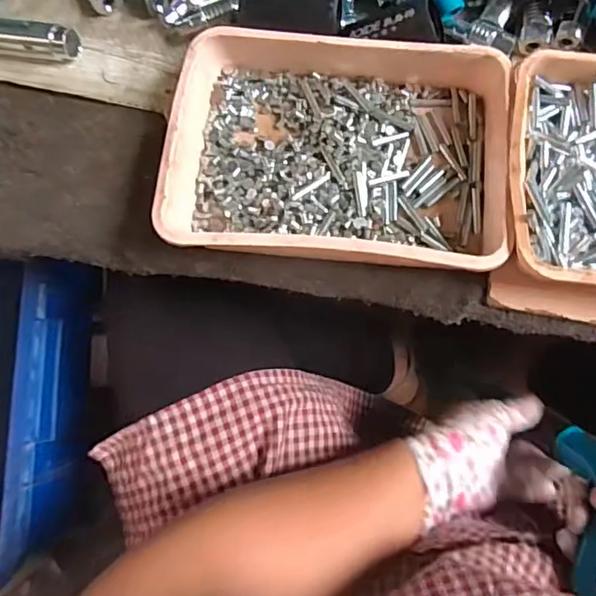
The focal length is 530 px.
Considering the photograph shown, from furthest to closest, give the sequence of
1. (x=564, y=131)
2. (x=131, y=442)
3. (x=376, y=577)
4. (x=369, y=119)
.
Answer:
(x=131, y=442) → (x=376, y=577) → (x=369, y=119) → (x=564, y=131)

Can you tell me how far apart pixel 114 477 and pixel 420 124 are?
1.249ft

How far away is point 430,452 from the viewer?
435mm

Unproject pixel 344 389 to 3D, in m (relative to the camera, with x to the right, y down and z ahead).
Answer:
(0.052, 0.091, 0.582)

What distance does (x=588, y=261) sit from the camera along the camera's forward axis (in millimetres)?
276

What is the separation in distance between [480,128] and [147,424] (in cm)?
33.9

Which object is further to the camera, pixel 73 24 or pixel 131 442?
pixel 131 442

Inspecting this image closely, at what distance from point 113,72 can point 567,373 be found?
2.109 ft

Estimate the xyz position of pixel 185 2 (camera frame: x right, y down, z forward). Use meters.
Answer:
(-0.080, -0.211, 0.361)

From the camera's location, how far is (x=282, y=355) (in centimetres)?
60.2

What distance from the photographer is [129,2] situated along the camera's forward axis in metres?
0.374

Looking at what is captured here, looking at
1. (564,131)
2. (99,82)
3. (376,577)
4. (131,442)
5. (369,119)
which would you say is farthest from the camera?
(131,442)

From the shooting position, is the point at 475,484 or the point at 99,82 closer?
the point at 99,82

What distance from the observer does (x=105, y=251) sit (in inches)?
13.99

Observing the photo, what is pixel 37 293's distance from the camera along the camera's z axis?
51.0cm

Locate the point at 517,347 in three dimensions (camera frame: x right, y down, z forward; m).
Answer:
(0.308, 0.066, 0.738)

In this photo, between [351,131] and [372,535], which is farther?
[372,535]

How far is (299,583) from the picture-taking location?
373mm

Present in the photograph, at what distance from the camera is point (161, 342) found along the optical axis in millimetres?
509

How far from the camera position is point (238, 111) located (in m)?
0.346

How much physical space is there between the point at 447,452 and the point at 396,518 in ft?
0.207

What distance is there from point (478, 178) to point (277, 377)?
0.832 feet

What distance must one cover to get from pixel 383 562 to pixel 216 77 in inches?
14.09
